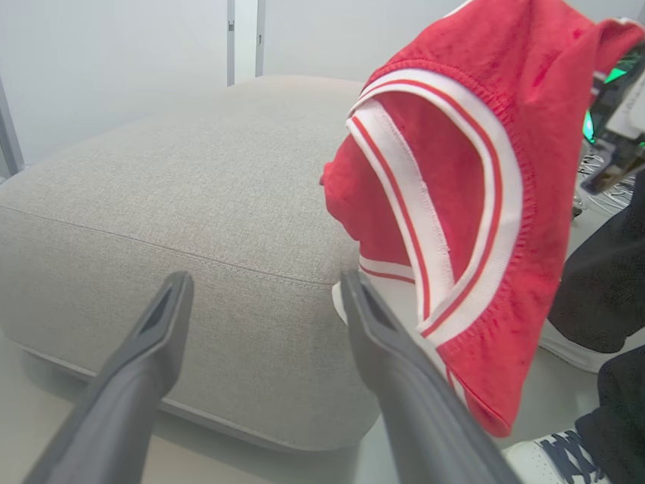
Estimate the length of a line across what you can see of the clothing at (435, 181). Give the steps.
True size ~ 11.5 cm
Endpoints: (340, 148), (568, 228)
Size in pixels = sqrt((568 - 340)**2 + (228 - 148)**2) = 242 px
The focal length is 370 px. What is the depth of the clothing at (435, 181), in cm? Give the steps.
Depth = focal length * true size / size in pixels = 370 * 11.5 / 242 = 17.6 cm
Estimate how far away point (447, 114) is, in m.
0.180
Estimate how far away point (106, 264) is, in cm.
38.4
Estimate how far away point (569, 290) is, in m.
0.619
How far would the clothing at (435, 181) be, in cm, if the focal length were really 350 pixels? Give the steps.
Depth = focal length * true size / size in pixels = 350 * 11.5 / 242 = 16.6 cm
